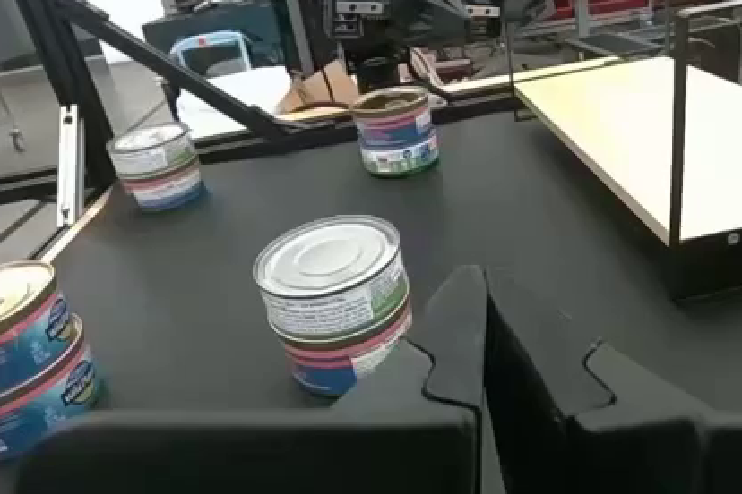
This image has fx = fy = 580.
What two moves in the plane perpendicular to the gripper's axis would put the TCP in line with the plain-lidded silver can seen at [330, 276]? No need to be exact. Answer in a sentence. It's 0.06 meters to the left and 0.10 meters down.
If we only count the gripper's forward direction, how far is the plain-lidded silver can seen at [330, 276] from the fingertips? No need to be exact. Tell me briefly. Around 0.18 meters to go.
